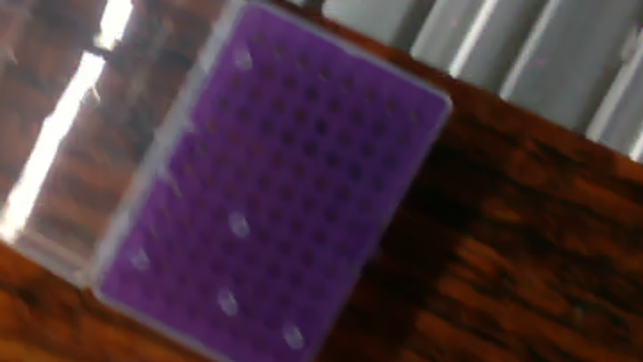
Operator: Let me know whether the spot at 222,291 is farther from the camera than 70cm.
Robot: No.
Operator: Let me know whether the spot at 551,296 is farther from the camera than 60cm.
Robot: No.
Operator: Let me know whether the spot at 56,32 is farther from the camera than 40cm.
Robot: No.
